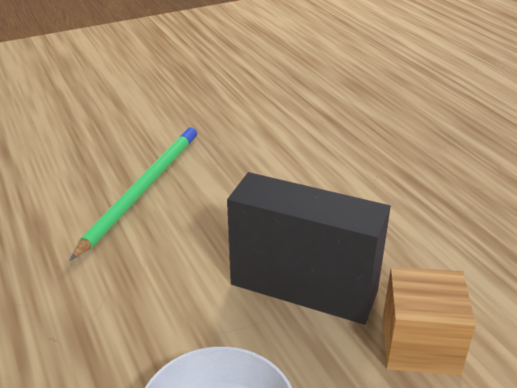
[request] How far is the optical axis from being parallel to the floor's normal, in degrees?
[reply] Approximately 54°
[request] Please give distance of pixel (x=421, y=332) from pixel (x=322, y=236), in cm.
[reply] Approximately 5.8cm
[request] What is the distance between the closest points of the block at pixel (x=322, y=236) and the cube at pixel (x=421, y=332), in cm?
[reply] Approximately 0.6cm
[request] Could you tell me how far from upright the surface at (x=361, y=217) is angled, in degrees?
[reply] Approximately 90°
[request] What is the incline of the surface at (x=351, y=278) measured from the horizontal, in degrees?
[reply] Approximately 90°
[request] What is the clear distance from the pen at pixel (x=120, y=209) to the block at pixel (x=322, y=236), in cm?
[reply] Approximately 8.0cm
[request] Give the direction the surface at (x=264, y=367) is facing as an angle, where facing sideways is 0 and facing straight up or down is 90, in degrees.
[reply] Approximately 3°
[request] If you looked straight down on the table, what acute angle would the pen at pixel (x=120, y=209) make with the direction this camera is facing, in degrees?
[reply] Approximately 22°
